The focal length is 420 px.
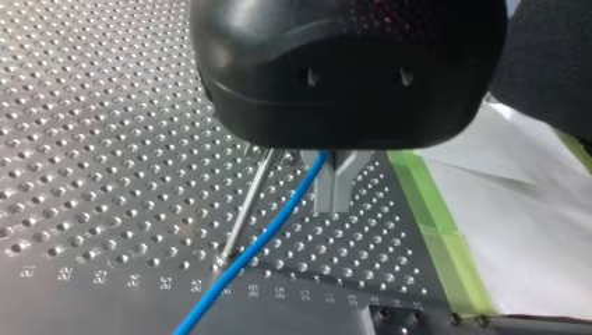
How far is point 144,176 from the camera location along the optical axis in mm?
338

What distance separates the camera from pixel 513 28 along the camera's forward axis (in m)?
0.757

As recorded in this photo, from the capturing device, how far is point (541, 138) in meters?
0.747

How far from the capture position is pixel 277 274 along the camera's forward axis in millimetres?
319

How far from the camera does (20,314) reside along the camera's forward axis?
0.236 m

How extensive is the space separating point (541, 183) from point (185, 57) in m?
0.510

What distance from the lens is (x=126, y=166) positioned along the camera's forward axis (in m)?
0.345

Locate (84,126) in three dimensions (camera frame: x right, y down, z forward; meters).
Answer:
(-0.179, -0.045, 0.352)

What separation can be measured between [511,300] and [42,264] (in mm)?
385

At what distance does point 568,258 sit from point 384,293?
283 millimetres

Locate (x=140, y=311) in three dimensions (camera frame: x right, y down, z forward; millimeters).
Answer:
(-99, 81, 261)

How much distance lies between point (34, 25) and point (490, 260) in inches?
20.18

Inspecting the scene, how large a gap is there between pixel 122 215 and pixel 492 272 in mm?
340

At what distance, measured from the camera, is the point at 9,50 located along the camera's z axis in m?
0.383

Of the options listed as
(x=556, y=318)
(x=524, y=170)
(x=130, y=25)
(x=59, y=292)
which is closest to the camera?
(x=59, y=292)

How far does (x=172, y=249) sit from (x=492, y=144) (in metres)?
0.526

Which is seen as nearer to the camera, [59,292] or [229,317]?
[59,292]

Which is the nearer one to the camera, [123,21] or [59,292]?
[59,292]

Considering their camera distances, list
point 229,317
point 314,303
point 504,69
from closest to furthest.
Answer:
point 229,317
point 314,303
point 504,69

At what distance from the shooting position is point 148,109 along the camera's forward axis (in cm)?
39.7

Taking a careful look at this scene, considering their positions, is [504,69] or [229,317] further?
[504,69]

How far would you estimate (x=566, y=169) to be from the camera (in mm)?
682

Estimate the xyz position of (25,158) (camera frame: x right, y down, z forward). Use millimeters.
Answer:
(-200, -16, 309)
